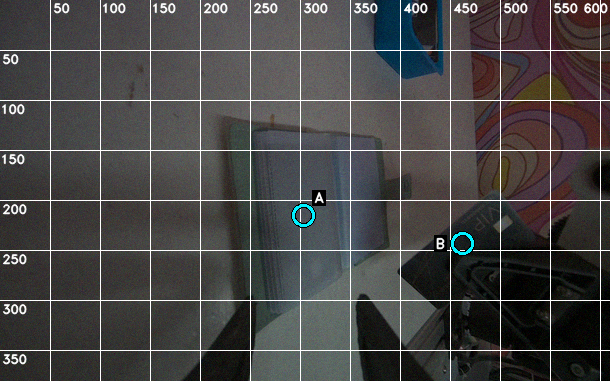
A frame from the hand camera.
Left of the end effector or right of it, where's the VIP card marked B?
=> right
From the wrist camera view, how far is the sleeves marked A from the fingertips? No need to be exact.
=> approx. 5 centimetres
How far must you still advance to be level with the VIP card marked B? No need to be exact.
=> approx. 6 centimetres
